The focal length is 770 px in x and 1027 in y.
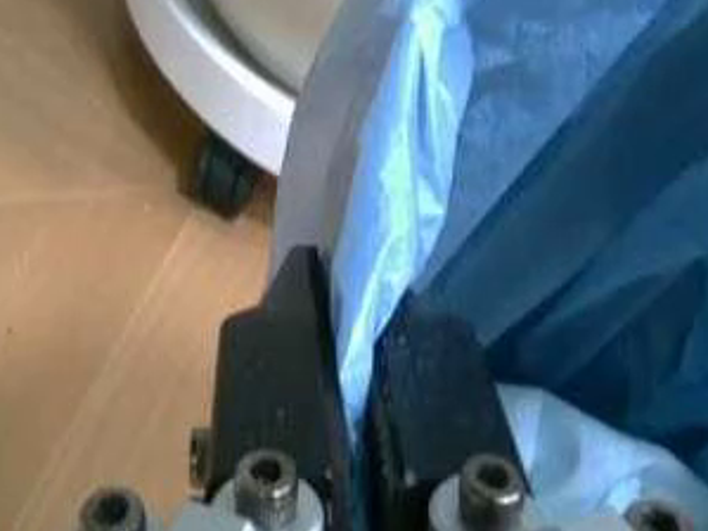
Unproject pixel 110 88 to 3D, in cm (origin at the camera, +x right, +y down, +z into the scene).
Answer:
(-21.2, -11.5, 64.9)

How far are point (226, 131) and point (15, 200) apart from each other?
16.4 cm

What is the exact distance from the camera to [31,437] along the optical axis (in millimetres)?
471

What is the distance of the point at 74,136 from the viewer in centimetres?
60.7

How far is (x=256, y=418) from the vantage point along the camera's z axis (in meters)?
0.100

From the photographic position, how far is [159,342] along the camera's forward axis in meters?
0.546

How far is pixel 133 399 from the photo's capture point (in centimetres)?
51.5

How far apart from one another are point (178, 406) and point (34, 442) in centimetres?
10.0

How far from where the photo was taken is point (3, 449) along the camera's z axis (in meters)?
0.461

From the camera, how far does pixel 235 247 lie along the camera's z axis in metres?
0.620

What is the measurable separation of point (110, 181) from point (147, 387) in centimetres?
14.7

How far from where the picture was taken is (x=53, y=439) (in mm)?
476

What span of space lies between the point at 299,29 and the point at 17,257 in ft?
0.773

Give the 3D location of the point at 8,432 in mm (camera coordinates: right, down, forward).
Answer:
(-221, 80, 466)

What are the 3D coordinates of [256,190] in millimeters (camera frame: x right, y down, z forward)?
(-85, -48, 659)

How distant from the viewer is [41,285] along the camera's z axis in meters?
0.527
